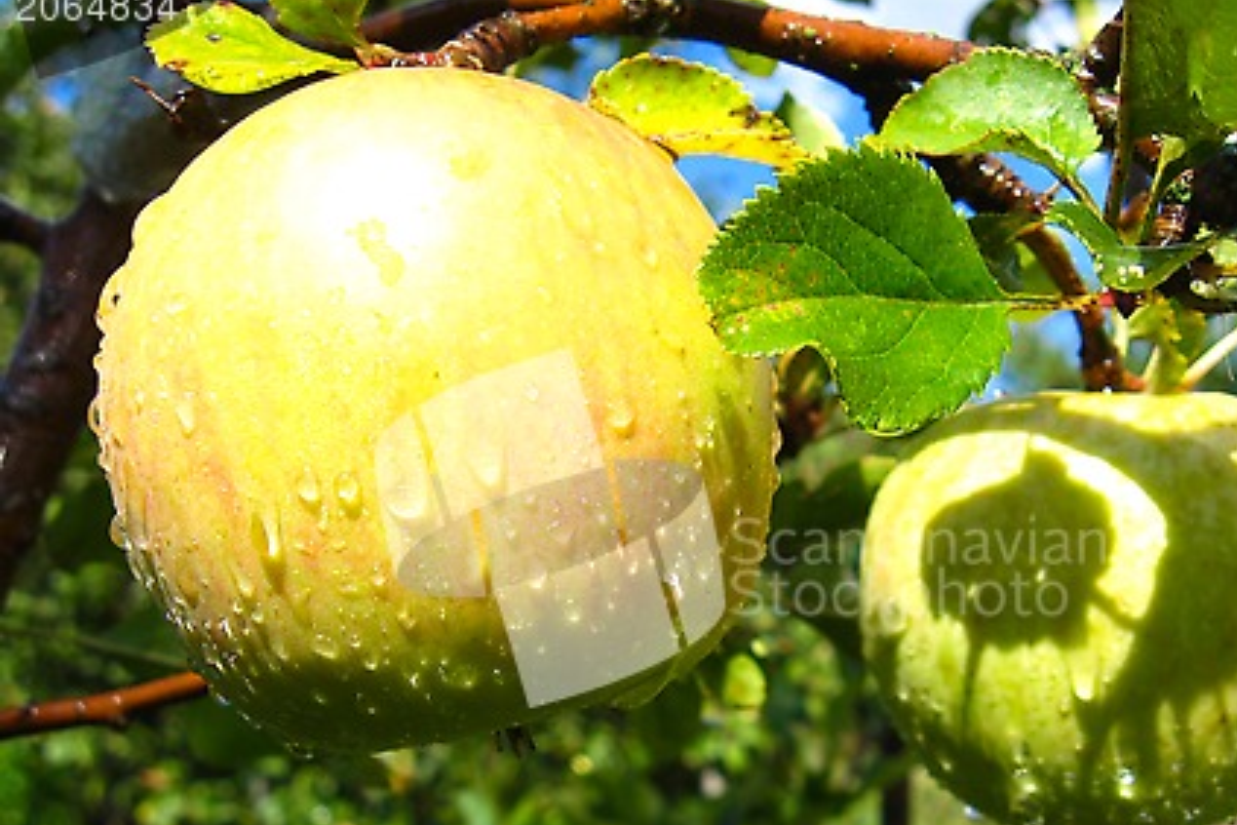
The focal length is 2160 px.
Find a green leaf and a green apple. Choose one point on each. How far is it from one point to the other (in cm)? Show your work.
Green leaf: at (864, 288), depth ≈ 26.2 cm
Green apple: at (428, 411), depth ≈ 25.1 cm
Offset in the image plane ≈ 5.4 cm
Depth offset = 26.2 - 25.1 = 1.1 cm
Total distance = √(offset in the image plane² + depth offset²) = √(5.4² + 1.1²) = 5.5 cm
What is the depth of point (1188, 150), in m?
0.274
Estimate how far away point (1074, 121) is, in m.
0.279
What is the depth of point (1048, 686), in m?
0.337
